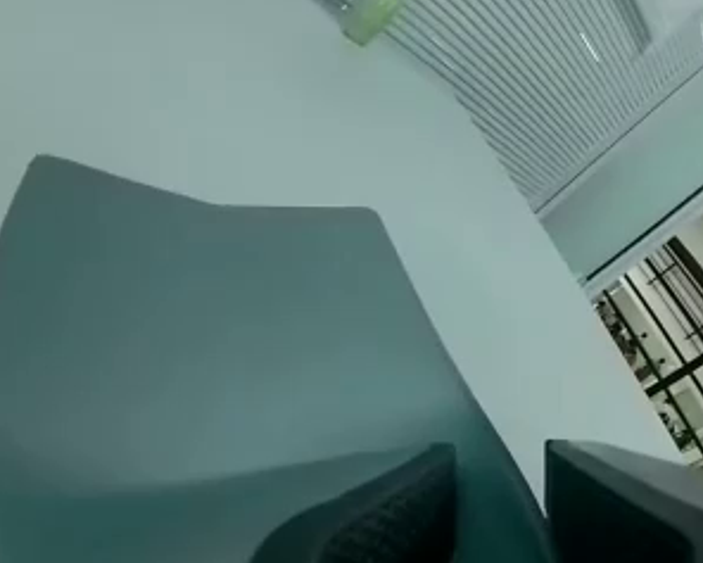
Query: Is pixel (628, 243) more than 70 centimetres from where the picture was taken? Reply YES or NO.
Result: YES
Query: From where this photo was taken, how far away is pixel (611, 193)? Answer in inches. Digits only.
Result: 47.9
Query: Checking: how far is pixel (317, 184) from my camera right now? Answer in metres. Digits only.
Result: 0.232
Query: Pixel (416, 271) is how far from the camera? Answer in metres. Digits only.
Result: 0.231
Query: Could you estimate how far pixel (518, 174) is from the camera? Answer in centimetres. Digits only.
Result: 101.2
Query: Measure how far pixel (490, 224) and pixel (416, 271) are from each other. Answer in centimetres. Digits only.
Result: 17.2
